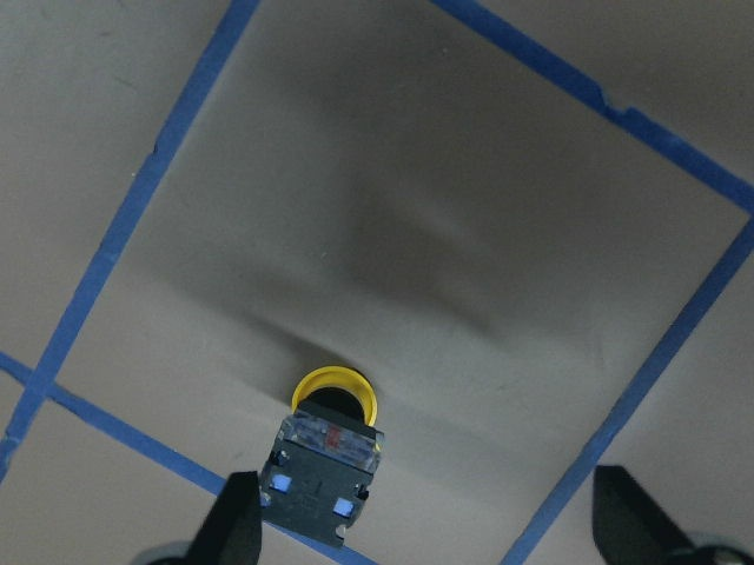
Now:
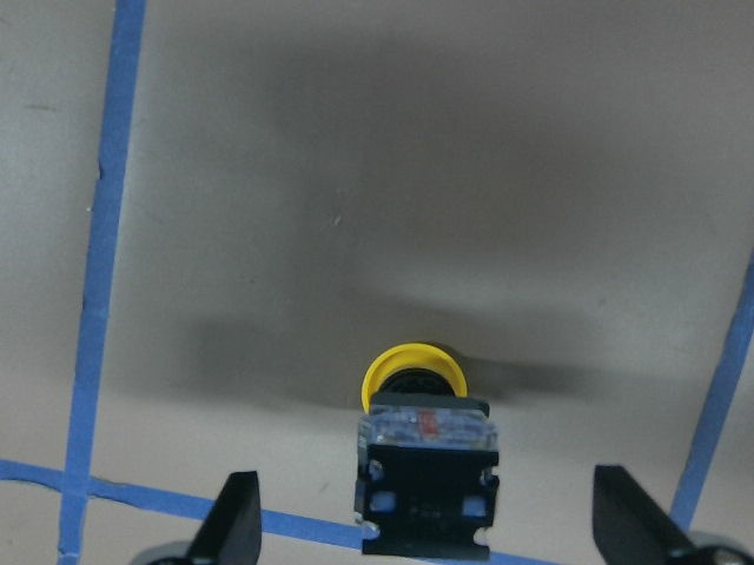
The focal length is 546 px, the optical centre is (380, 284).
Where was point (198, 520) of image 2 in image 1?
[128, 446]
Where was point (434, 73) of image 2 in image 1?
[437, 172]
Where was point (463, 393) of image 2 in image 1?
[370, 421]
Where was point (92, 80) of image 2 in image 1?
[173, 78]
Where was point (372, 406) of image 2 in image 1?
[297, 410]
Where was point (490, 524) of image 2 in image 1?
[351, 524]
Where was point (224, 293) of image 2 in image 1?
[215, 278]
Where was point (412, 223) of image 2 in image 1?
[381, 277]
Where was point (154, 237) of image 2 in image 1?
[177, 215]
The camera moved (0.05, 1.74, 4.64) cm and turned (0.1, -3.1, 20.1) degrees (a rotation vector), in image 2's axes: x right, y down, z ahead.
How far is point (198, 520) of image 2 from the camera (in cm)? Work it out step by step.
In image 1: (128, 446)
Lens distortion: small
With the camera's turn undone = (128, 446) rotated by (-0.1, 3.1, -20.1) degrees = (231, 514)
Disparity in x = 231 - 198 = 33 px
Pixels from centre = 231 - 380 = -149 px
Depth = (focal length * move right - pixels from centre * move ahead) / disparity = (546 * 0.05 - (-149) * 4.64) / 33 = (27.3 - (-691.36)) / 33 = 718.66 / 33 = 21.8 cm
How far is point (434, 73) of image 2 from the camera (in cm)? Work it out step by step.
In image 1: (437, 172)
Lens distortion: small
With the camera's turn undone = (437, 172) rotated by (-0.1, 3.1, -20.1) degrees = (424, 154)
Disparity in y = 154 - 73 = 81 px
Pixels from centre = 154 - 284 = -130 px
Depth = (focal length * move down - pixels from centre * move ahead) / disparity = (546 * 1.74 - (-130) * 4.64) / 81 = (950.04 - (-603.2)) / 81 = 1553.24 / 81 = 19.2 cm
